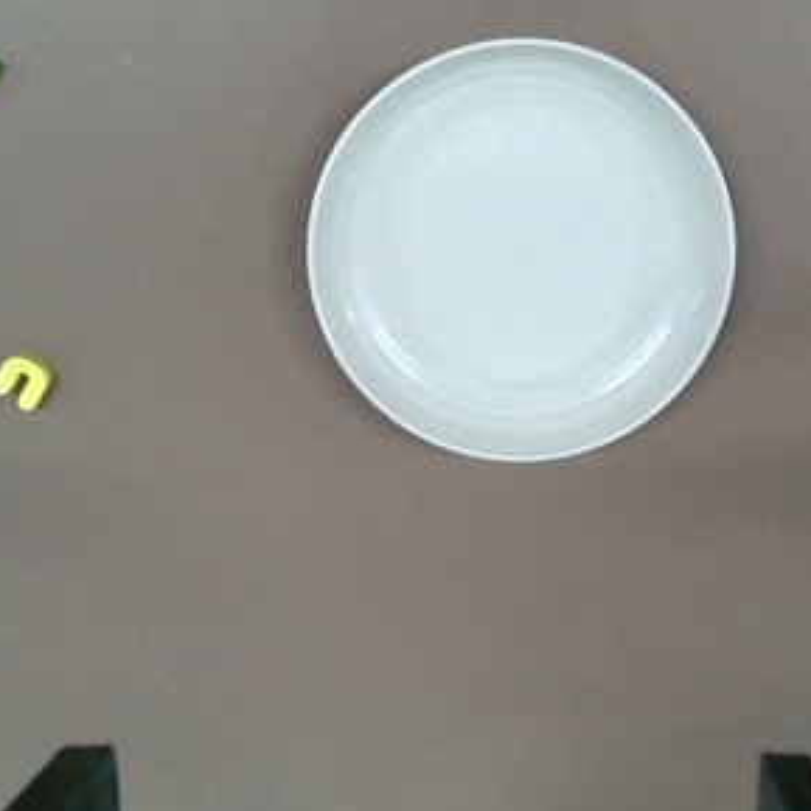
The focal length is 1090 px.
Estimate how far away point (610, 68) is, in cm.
47.7
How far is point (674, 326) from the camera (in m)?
0.523
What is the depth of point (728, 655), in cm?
59.2
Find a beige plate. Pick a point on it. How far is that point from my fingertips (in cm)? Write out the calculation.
Where the fingertips would meet: pixel (449, 778), depth ≈ 16.4 cm
Beige plate: pixel (523, 248), depth ≈ 52.0 cm
Ahead = object depth - fingertip depth = 52.0 - 16.4 = 35.6 cm
Right of the fingertips ≈ 1.2 cm
Down from the fingertips ≈ -12.4 cm
Total distance = sqrt(ahead^2 + right^2 + down^2) = sqrt(35.6^2 + 1.2^2 + (-12.4)^2) = 37.7 cm
